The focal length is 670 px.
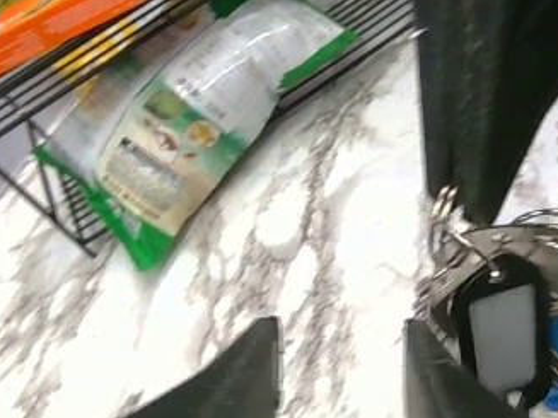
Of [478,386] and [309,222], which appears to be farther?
[309,222]

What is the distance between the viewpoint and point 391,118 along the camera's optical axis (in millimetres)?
574

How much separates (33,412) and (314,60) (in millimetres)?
361

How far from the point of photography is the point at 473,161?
129 millimetres

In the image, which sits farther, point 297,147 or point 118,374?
point 297,147

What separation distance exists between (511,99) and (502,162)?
13 mm

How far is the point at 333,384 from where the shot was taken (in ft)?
1.43

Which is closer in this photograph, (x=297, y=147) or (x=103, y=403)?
(x=103, y=403)

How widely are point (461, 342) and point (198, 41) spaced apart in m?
0.47

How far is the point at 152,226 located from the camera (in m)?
0.56

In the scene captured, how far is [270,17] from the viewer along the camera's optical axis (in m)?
0.56

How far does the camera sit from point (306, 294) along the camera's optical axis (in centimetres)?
49.2

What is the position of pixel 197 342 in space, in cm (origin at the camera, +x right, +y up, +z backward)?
(-6.0, -10.0, -51.0)

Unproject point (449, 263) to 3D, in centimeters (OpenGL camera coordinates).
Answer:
(3.7, -1.2, -14.0)

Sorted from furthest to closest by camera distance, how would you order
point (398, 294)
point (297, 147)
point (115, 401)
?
point (297, 147) > point (115, 401) > point (398, 294)

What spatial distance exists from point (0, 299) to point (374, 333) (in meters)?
0.38

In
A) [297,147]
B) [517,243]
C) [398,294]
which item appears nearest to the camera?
[517,243]

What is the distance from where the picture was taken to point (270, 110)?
0.60 meters

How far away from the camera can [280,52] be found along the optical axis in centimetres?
55.9

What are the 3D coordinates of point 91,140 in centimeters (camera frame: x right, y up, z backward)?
(-15.3, 5.5, -58.2)

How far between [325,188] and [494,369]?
0.41m

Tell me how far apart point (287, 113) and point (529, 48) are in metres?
0.52

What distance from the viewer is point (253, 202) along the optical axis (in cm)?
58.2
